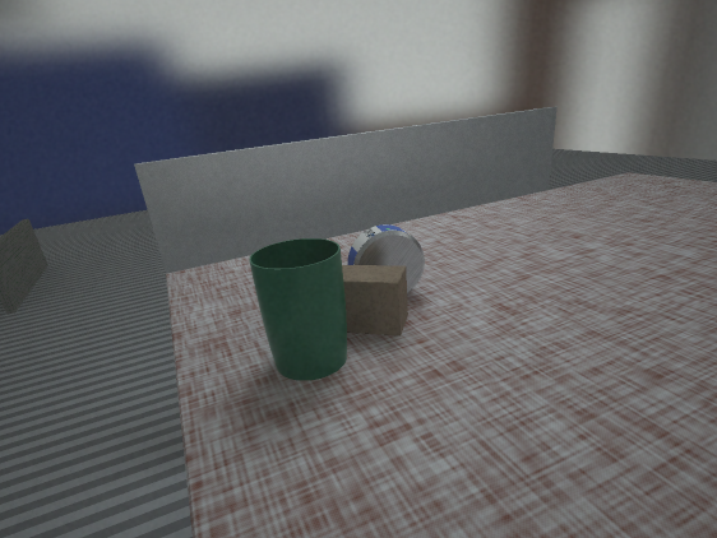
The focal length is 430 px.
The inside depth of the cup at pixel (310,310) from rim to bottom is 10 centimeters.
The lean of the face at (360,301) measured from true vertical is 0°.
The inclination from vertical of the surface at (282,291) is 1°.
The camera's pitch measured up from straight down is 69°.
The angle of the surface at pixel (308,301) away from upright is 1°.
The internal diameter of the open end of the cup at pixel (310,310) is 7 centimeters.
